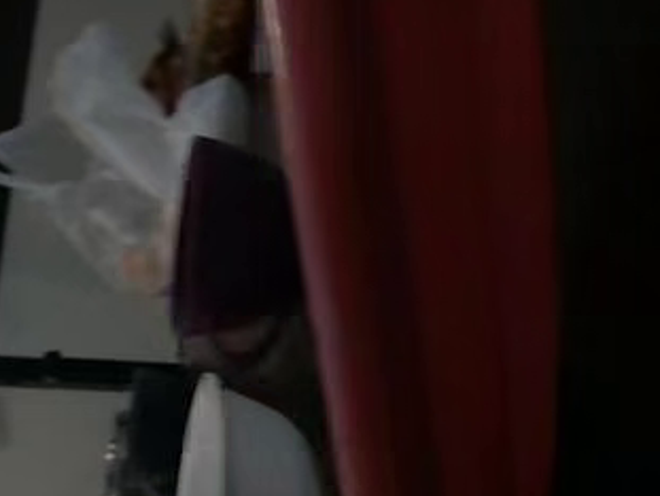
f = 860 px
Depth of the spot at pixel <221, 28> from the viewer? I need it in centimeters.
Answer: 67.7
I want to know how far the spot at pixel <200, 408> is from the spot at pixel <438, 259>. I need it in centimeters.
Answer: 32.7
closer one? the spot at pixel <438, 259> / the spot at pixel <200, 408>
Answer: spot at pixel <438, 259>
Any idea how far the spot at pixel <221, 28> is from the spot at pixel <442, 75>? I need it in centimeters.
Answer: 65.1
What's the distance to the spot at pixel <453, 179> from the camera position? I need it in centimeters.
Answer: 5.3
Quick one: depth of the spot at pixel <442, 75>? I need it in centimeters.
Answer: 5.2
